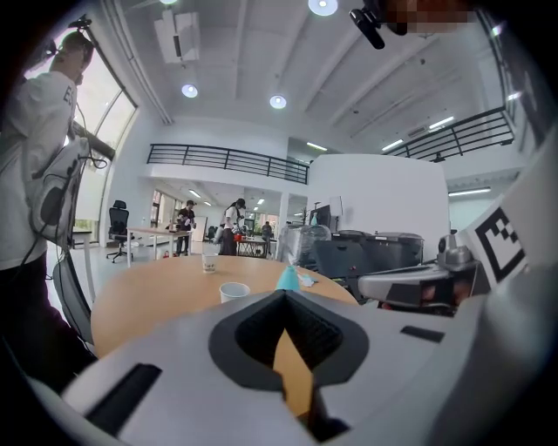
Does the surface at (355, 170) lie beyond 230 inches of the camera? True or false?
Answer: False.
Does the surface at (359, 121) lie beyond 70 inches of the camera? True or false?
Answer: True.
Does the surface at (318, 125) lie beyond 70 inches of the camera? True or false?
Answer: True.
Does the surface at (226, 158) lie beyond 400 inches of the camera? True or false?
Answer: False.
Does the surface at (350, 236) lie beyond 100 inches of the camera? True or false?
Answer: False.
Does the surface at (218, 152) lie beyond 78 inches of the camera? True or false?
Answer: True.
